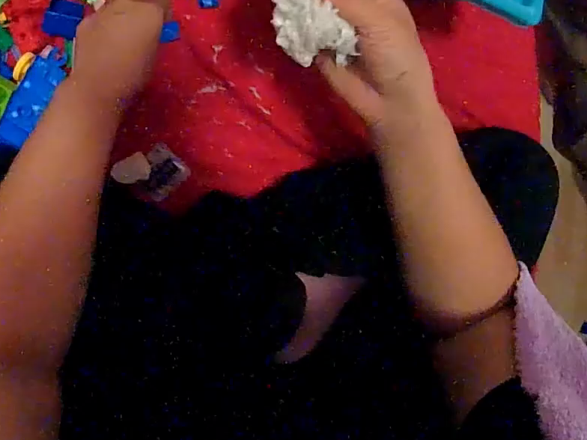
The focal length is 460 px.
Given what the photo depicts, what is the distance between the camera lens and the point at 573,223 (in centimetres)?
134.3

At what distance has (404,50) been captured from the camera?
0.257 m

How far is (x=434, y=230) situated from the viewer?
0.305 metres

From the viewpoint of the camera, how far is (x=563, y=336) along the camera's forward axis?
0.865 feet

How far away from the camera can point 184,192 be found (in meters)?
0.437

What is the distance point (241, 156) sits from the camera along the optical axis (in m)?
0.429

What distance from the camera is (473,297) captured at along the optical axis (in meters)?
0.319

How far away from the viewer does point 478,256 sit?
0.315 metres

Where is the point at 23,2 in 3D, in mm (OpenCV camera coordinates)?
(-233, -182, 317)

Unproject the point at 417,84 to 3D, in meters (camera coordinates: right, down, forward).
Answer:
(0.077, -0.081, 0.267)

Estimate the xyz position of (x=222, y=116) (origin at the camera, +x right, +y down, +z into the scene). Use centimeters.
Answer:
(-6.4, -9.3, 40.9)

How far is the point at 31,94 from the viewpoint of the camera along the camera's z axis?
341mm

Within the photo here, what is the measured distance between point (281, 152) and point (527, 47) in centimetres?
31.5
